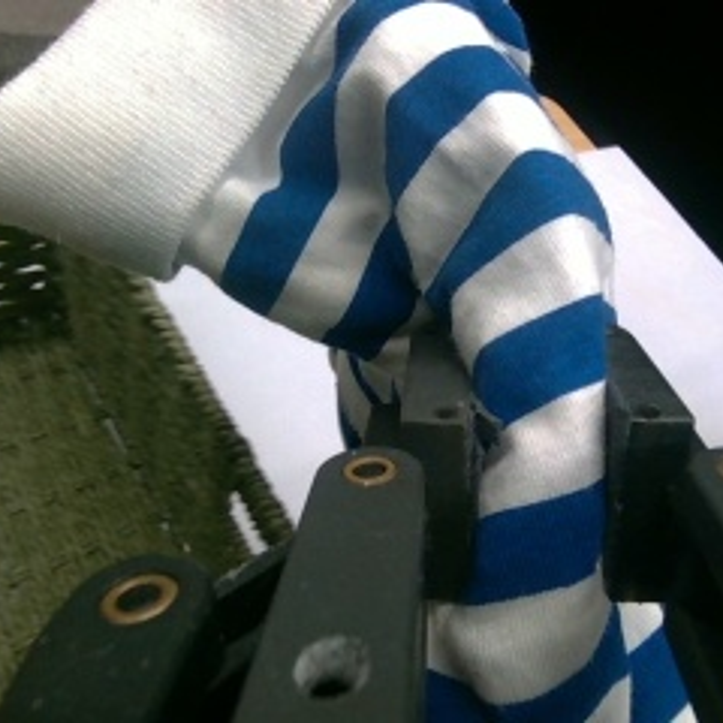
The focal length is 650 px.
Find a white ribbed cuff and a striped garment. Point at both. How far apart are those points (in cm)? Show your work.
White ribbed cuff: pixel (100, 143), depth: about 9.4 cm
Striped garment: pixel (308, 146), depth: about 9.9 cm
Gap across the image: about 2.9 cm
Depth gap = 9.9 - 9.4 = 0.5 cm
Total distance = sqrt(gap across the image^2 + depth gap^2) = sqrt(2.9^2 + 0.5^2) = 2.9 cm
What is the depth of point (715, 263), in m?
0.622
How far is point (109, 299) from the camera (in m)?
0.240
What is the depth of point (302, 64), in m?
0.097
